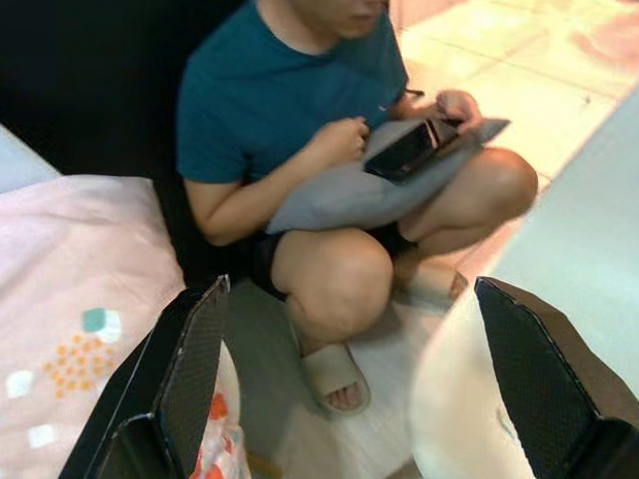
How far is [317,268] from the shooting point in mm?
552

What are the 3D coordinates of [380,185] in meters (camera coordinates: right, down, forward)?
(0.083, -0.072, 0.565)

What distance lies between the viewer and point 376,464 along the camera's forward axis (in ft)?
2.597

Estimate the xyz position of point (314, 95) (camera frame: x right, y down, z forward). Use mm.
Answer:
(-7, -219, 632)

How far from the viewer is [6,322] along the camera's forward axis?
1.290ft

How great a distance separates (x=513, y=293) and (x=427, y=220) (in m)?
0.639

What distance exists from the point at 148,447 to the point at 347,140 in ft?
2.002

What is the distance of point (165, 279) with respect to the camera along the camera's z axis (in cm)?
47.9

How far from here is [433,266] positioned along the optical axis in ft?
3.293

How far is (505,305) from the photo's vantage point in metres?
0.098

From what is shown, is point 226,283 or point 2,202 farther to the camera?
point 2,202

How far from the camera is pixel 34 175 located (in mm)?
516

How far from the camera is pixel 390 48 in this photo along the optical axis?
0.734 meters

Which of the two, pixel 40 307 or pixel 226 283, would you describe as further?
pixel 40 307

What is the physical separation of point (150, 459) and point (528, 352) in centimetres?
7.5

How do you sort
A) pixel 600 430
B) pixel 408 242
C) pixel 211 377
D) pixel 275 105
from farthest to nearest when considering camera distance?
1. pixel 408 242
2. pixel 275 105
3. pixel 211 377
4. pixel 600 430

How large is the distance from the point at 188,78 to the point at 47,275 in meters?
0.337

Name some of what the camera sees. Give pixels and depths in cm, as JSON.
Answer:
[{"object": "grey cushion", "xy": [351, 192], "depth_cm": 55.8}, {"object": "pillow", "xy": [63, 311], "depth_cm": 40.9}]
